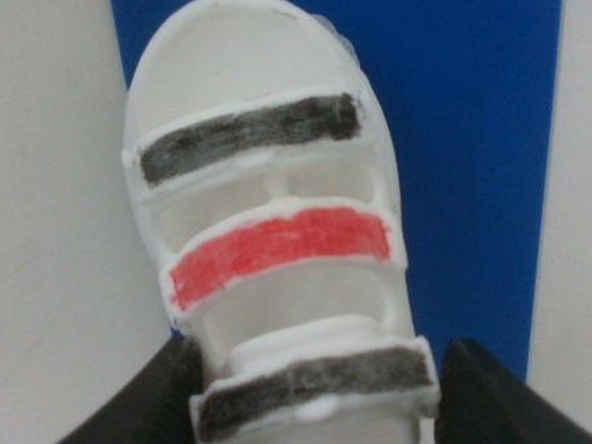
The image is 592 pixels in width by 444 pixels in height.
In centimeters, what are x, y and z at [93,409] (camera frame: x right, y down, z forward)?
(-5.7, 5.3, 17.0)

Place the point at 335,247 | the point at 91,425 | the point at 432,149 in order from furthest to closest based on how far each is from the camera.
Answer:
the point at 432,149 > the point at 335,247 > the point at 91,425

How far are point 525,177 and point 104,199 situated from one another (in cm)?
10.6

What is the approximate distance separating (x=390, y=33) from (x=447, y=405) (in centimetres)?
8.2

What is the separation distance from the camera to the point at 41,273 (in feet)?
0.502

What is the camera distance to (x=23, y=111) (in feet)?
0.452

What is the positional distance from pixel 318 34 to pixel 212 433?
6.9cm

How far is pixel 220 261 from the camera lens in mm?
100

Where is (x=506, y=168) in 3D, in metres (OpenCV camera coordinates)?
(0.053, -0.014, 0.156)

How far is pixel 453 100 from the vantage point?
0.485 feet

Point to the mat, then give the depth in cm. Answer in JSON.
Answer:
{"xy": [463, 138], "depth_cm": 15.2}

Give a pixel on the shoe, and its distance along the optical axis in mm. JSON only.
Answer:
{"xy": [264, 234], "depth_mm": 99}

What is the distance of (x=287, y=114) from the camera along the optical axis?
0.338 ft

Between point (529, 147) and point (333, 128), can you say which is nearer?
point (333, 128)

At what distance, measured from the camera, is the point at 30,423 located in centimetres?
16.9

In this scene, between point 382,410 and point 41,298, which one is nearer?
point 382,410

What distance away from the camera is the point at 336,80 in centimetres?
10.6

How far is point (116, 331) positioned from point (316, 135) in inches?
3.49

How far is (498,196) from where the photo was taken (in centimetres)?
15.9
